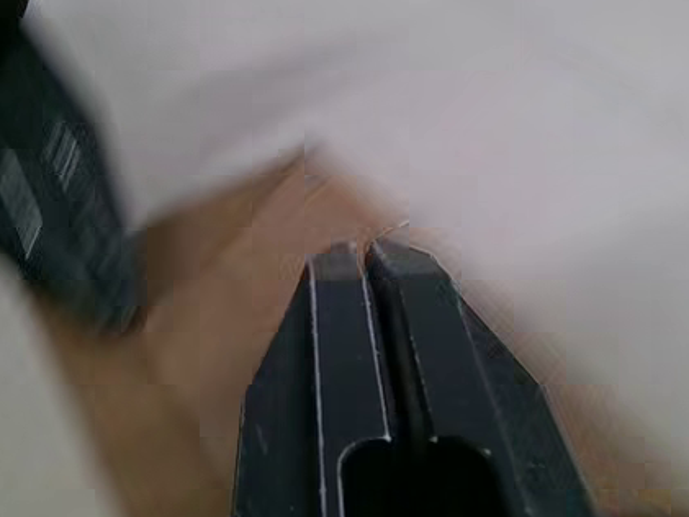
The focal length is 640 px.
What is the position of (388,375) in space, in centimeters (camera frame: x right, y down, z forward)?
(0.5, 1.2, 6.9)

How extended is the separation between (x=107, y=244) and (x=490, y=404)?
7.8 cm

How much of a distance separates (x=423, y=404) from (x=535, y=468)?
0.012 m

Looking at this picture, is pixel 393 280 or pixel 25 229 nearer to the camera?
pixel 393 280

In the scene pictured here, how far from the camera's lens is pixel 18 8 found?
13.3 cm

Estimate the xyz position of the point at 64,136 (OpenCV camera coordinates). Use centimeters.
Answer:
(-5.5, -2.4, 12.2)

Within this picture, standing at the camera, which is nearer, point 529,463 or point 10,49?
point 529,463

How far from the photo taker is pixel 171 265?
0.422 feet

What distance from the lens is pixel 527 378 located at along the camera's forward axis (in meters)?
0.069

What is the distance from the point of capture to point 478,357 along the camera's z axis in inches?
2.75

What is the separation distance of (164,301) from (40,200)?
0.030 meters

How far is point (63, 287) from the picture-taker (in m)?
0.111

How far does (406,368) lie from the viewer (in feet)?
0.225

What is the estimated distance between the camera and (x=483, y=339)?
2.85 inches

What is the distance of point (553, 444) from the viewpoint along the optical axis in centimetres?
6.3

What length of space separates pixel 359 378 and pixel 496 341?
0.056ft

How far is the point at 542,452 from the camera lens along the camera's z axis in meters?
0.062

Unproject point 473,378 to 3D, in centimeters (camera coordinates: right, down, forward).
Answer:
(1.3, 1.2, 6.7)

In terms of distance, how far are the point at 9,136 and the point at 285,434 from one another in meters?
0.089

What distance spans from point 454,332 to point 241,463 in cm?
2.7
